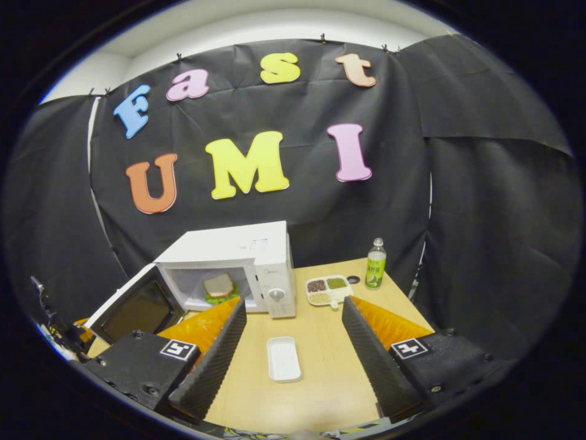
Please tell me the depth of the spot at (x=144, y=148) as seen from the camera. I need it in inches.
28.0 in

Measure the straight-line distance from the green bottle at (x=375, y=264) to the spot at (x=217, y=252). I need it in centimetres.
50.0 cm

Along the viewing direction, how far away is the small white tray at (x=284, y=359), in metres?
0.368 m

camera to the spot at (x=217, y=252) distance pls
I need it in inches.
21.0 in

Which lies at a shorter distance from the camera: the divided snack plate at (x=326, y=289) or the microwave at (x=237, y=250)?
The microwave

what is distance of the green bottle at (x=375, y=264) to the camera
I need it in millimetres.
590 mm

